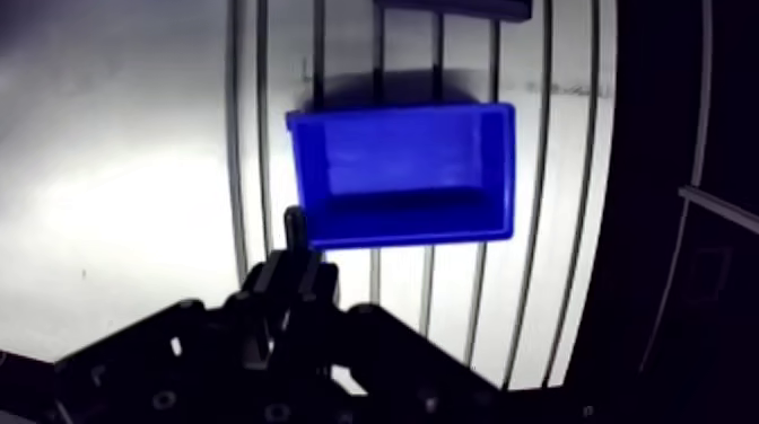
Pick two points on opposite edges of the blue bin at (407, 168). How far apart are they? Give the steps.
Physical size ≈ 16.8 cm
Edges: (298, 181), (514, 171)
Size in the image = √((514 - 298)² + (181 - 171)²) = 216 px
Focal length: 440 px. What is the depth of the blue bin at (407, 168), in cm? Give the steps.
Depth = focal length × physical size / size in the image = 440 × 16.8 / 216 = 34.2 cm
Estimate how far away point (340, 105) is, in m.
0.36
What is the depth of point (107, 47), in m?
0.32
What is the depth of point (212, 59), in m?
0.33
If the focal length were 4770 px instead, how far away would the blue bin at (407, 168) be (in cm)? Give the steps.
Depth = focal length × physical size / size in the image = 4770 × 16.8 / 216 = 371.0 cm
